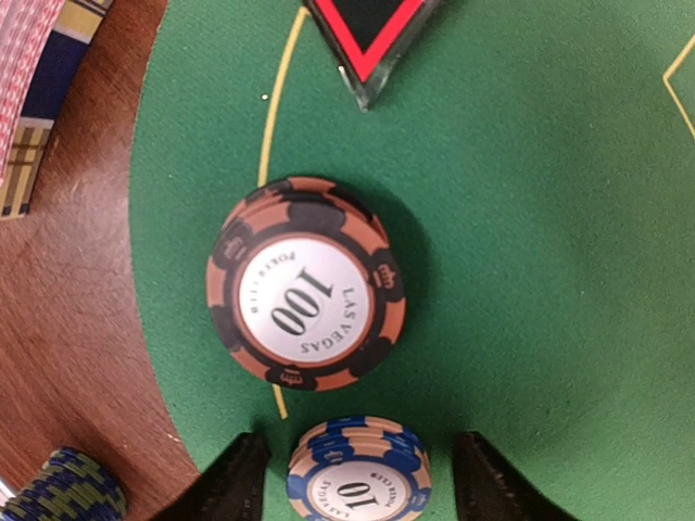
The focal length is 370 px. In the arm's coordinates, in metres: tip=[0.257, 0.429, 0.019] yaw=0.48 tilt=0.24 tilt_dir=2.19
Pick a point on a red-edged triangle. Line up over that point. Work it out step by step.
Red-edged triangle: at (363, 62)
Where the gripper would land: (358, 455)
Gap right in the picture ≈ 0.003 m
Gap up in the picture ≈ 0.095 m
Picture right, in the arm's axes = (cos(yaw), sin(yaw)) = (cos(0.48), sin(0.48)) = (0.887, 0.462)
Picture up, in the arm's axes = (-sin(yaw), cos(yaw)) = (-0.462, 0.887)
Move = gap right × picture right + gap up × picture up = 0.003 × (0.887, 0.462) + 0.095 × (-0.462, 0.887) = (-0.041, 0.086) m
New position = tip + move = (0.257, 0.429) + (-0.041, 0.086) = (0.216, 0.515) m
Length of the move = √((-0.041)² + 0.086²) = 0.095 m
Lined up before moving (within 0.02 m)? 0.095 ≥ 0.02, so no
